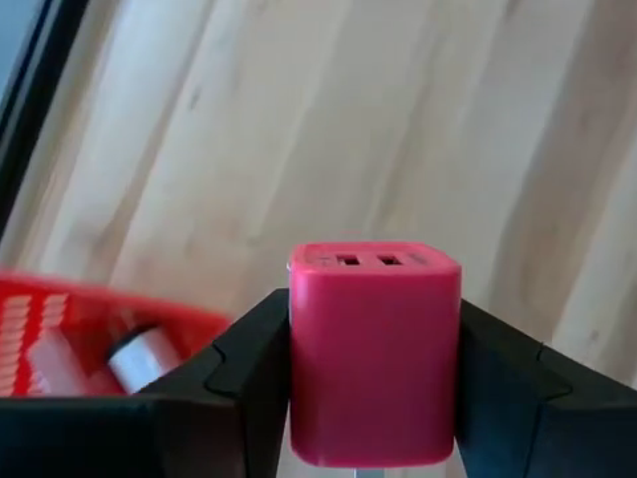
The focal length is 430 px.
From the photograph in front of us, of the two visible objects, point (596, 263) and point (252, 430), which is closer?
point (252, 430)

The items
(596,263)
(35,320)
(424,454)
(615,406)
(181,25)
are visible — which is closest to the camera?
(615,406)

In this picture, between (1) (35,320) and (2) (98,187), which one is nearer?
(1) (35,320)

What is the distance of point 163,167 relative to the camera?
0.29 m

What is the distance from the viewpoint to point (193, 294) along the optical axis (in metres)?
0.28

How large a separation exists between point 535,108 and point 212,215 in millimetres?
203

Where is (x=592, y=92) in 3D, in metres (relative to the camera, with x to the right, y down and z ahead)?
(0.152, -0.081, 0.236)

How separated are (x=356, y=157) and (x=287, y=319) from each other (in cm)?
18.5

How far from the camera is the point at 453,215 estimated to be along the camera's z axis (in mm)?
247

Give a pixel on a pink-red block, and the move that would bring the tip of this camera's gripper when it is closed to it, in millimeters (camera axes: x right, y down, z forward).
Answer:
[374,352], offset (0, 1, -30)

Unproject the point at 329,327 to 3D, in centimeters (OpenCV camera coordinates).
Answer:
(0.2, 1.6, 7.9)

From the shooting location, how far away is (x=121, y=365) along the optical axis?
0.811 ft

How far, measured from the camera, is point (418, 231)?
250mm

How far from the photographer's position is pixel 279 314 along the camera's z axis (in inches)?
3.55

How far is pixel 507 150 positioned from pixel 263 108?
15.0 cm

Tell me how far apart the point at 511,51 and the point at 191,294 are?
0.24m

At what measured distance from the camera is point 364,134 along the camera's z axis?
0.26m

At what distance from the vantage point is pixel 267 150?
27.3cm
